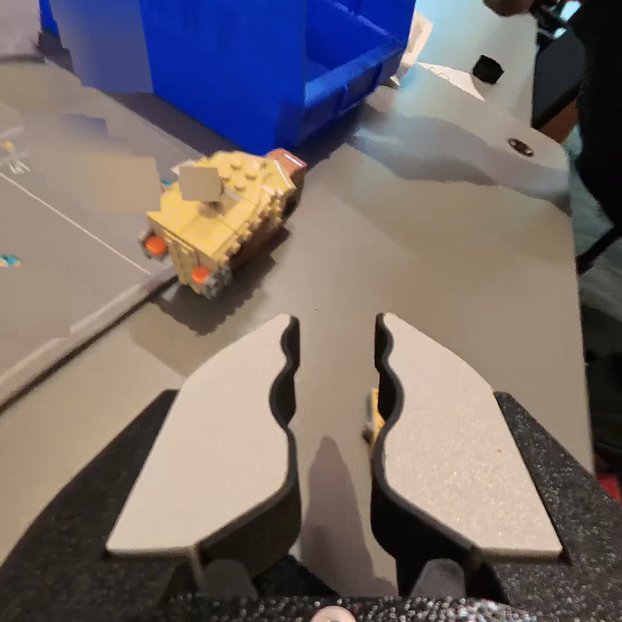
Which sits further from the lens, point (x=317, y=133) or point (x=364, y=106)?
I think point (x=364, y=106).
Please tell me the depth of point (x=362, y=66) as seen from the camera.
The camera is 328 mm from point (x=362, y=66).
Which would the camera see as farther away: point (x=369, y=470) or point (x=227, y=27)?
Point (x=227, y=27) lies farther out.
